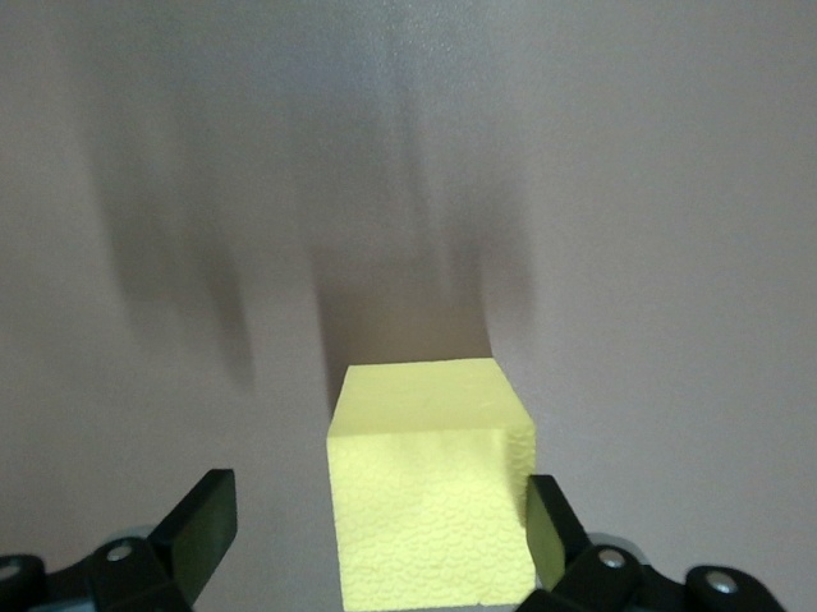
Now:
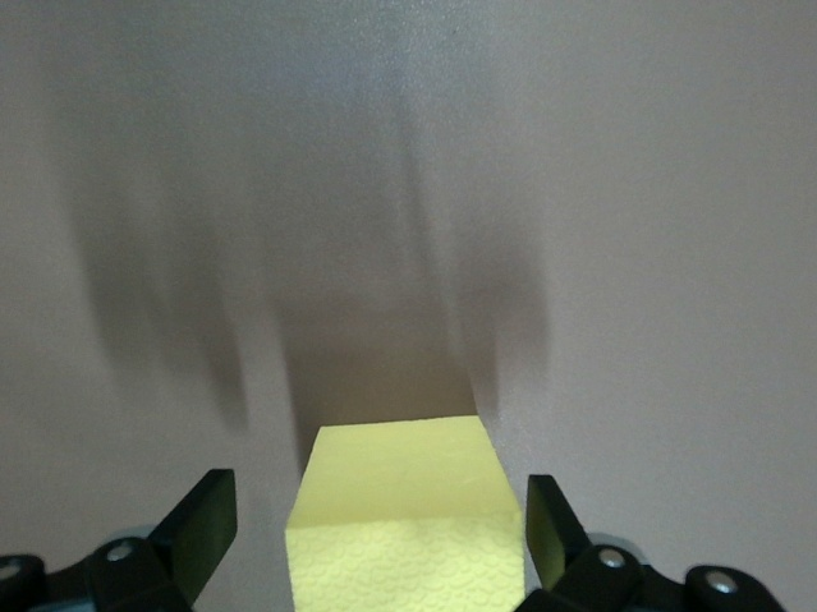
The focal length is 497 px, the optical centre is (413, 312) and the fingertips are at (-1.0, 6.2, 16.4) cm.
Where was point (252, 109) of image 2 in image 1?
[263, 83]
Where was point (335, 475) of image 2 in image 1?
[368, 400]
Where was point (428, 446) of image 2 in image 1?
[448, 380]
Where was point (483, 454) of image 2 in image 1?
[499, 385]
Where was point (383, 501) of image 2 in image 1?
[411, 418]
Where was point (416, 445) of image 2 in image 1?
[436, 379]
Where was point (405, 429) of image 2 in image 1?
[427, 368]
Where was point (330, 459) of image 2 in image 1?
[361, 388]
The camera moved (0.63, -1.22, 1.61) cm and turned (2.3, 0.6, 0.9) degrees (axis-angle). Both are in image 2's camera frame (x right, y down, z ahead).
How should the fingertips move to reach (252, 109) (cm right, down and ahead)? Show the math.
Same point in image 1: (263, 83)
Lens distortion: small
With the camera's turn undone = (263, 83) rotated by (-2.3, -0.6, -0.9) degrees = (257, 108)
Parallax in x = 257 - 252 = 5 px, too small to triangulate
Estimated depth ≈ 16.3 cm
Right of the camera = (x - centre x) · depth / focal length = (252 - 413) · 16.3 / 497 = -5.3 cm
Down from the camera = (y - centre y) · depth / focal length = (109 - 312) · 16.3 / 497 = -6.7 cm
From the fingertips = (right, down, depth) - fingertips = (-5.3, -6.7, 16.3) - (-1.0, 6.2, 16.4) = (-4.3, -12.9, -0.1) cm
Between the fingers? no
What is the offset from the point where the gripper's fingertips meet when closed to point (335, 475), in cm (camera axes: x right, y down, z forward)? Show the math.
Same point in image 1: (368, 400)
Lens distortion: small
With the camera's turn undone = (368, 400) rotated by (-2.3, -0.6, -0.9) degrees = (364, 422)
Parallax in y = 422 - 475 = -53 px
Pixels from centre = 422 - 312 = 110 px
Depth = (focal length · move down - pixels from centre · move ahead) / parallax = (497 · (-1.22) - 110 · 1.61) / (-53) = (-606.34 - 177.1) / (-53) = -783.44 / (-53) = 14.8 cm
Right of the camera = (x - centre x) · depth / focal length = (335 - 413) · 14.8 / 497 = -2.3 cm
Down from the camera = (y - centre y) · depth / focal length = (475 - 312) · 14.8 / 497 = 4.9 cm
From the fingertips = (right, down, depth) - fingertips = (-2.3, 4.9, 14.8) - (-1.0, 6.2, 16.4) = (-1.3, -1.3, -1.6) cm
Between the fingers? maybe
